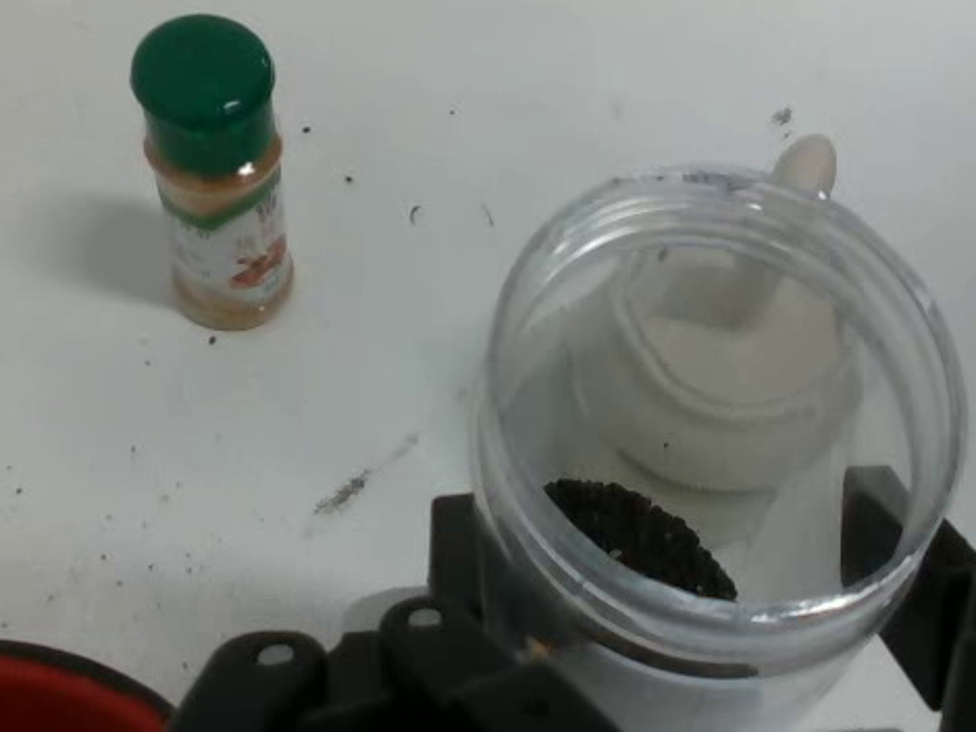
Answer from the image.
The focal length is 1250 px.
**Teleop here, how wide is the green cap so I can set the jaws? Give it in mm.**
33 mm

